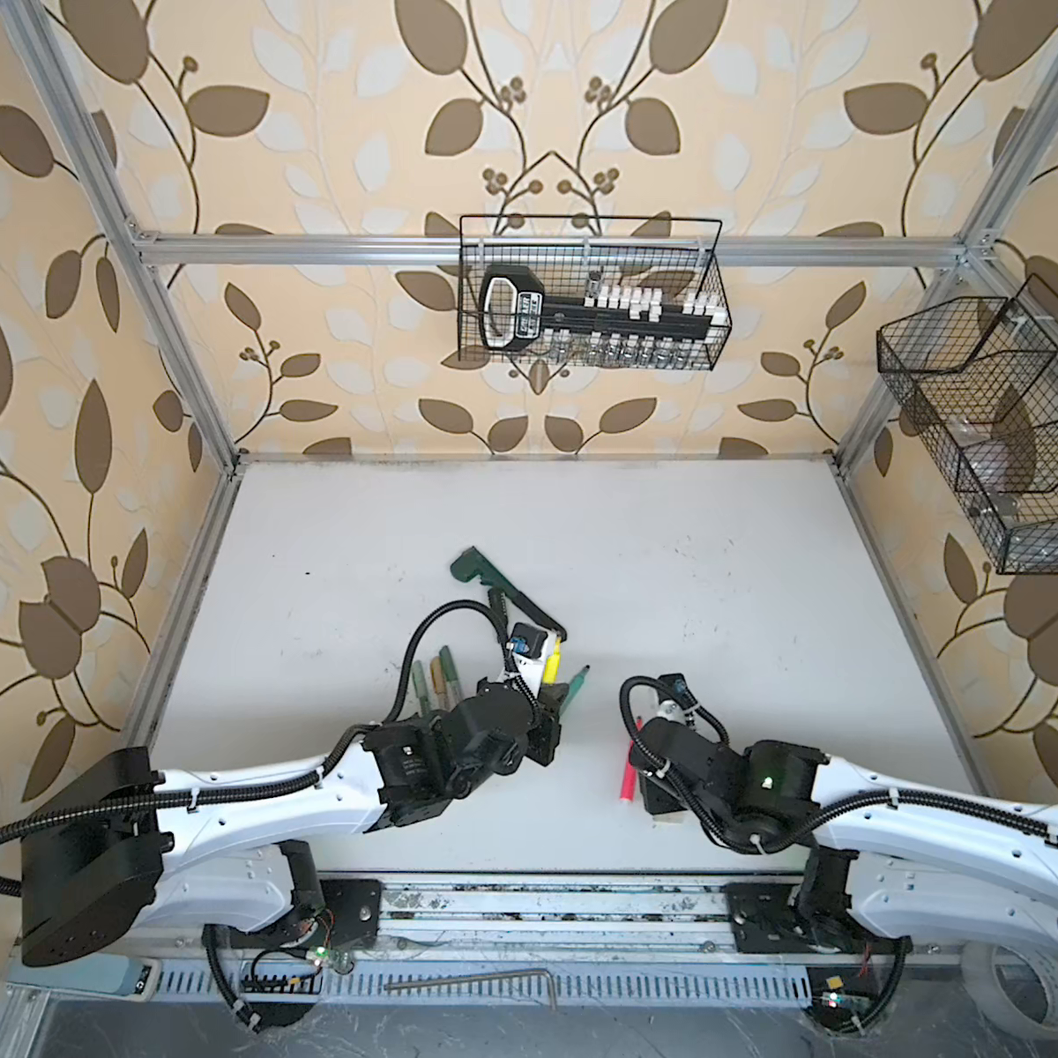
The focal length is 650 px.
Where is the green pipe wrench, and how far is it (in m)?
(472, 565), 1.055 m
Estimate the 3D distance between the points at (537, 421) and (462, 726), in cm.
73.6
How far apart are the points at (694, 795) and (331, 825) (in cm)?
33.4
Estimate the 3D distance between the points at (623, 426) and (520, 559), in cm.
33.7
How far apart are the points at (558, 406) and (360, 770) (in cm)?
78.3
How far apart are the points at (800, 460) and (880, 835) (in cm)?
84.9
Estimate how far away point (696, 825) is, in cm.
82.0
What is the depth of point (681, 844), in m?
0.816
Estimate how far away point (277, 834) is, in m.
0.496
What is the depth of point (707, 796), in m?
0.597
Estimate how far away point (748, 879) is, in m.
0.783
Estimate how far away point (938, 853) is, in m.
0.488
